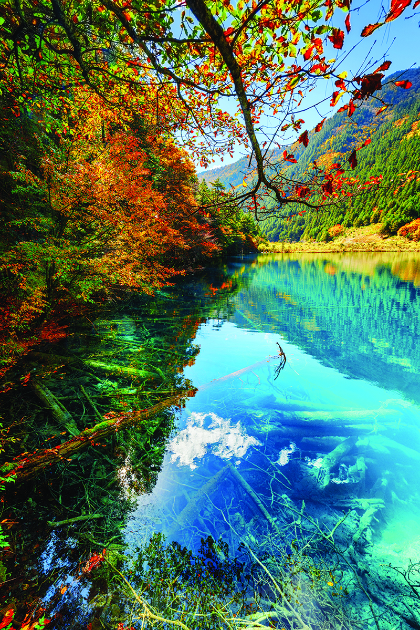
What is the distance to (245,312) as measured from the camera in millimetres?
11570

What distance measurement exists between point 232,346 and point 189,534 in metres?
5.28

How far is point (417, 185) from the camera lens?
188 feet

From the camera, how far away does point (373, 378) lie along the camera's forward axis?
575 cm

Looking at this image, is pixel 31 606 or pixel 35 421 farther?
pixel 35 421

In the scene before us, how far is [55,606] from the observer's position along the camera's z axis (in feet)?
6.33

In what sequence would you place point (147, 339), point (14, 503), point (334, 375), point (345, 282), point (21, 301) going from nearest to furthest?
1. point (14, 503)
2. point (21, 301)
3. point (334, 375)
4. point (147, 339)
5. point (345, 282)

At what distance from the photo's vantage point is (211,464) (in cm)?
345

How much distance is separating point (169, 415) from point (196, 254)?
60.0 feet

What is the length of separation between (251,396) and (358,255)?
52.5 metres

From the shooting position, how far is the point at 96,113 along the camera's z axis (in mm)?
5926

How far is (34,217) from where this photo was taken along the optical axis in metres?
4.47

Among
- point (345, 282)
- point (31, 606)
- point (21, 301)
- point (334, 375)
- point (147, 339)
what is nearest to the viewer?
point (31, 606)

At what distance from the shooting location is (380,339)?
8.24 m

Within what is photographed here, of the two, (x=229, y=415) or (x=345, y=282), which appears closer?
(x=229, y=415)

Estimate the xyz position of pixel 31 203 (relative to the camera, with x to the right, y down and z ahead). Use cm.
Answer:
(-360, -225, 460)

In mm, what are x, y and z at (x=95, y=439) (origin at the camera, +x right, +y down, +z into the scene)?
(-1684, 1835, 3369)

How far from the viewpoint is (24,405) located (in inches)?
148

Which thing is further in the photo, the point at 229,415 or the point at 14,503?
the point at 229,415

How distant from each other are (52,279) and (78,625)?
501cm

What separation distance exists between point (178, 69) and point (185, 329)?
6901 millimetres

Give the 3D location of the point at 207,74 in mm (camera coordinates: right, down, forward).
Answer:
(-43, -3621, 3441)

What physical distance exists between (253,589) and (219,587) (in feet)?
1.07
